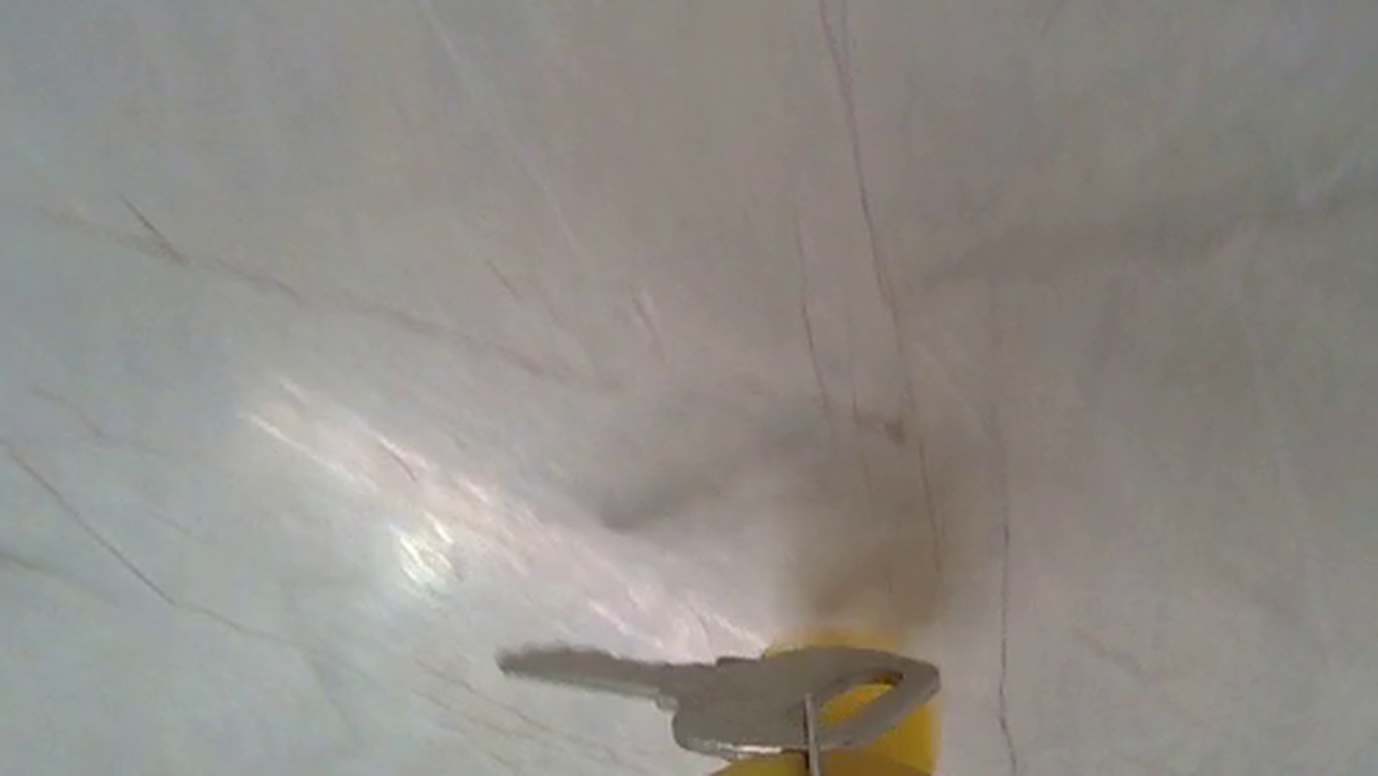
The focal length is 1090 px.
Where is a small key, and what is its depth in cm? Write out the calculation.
Location: (738, 708)
Endpoints: (717, 661), (717, 755)
Apparent span = 755 - 661 = 94 px
Actual span ≈ 1.3 cm
Depth = focal length · actual span / apparent span = 1090 · 1.3 / 94 = 15.1 cm
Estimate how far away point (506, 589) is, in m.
0.15
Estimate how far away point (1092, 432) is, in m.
0.13
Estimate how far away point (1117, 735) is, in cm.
14.4
